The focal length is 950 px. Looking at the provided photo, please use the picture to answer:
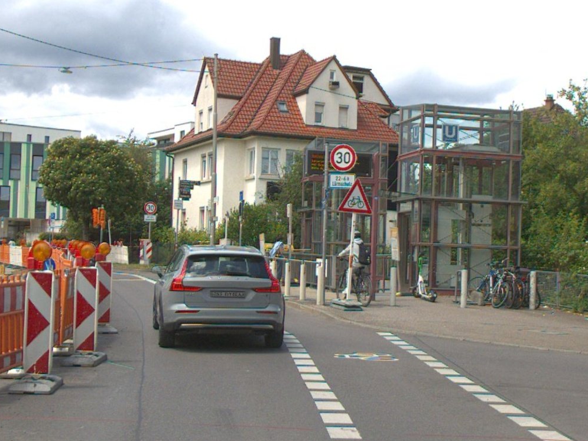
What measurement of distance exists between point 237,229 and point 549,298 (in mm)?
21273

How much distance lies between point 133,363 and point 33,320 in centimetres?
253

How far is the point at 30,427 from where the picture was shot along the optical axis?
7749mm

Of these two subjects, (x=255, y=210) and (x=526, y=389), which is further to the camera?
(x=255, y=210)

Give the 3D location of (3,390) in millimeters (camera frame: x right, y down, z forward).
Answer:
(-2944, 1635, 9613)

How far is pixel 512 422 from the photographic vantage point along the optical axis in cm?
861

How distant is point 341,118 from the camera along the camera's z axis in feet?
188

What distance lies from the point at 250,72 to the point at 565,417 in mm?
53362

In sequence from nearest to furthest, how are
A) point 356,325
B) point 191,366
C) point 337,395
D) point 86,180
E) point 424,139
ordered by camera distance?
point 337,395
point 191,366
point 356,325
point 424,139
point 86,180

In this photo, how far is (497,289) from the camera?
23.3 m

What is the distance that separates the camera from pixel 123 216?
5977cm

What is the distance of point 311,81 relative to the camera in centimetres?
5654

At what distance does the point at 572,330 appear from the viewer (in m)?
18.5

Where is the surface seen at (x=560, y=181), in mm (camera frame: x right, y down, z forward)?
(10958, -1506, 39346)

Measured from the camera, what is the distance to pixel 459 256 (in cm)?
2602

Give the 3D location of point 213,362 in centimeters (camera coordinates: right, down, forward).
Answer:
(-105, 176, 1245)

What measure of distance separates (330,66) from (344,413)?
162 ft

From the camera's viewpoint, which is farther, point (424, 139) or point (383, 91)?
point (383, 91)

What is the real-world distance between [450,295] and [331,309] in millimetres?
5789

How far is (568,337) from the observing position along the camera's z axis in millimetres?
17282

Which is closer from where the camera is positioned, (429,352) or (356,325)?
(429,352)

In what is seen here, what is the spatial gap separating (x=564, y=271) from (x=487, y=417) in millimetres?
14976

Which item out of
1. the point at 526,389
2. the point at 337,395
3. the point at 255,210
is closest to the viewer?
the point at 337,395
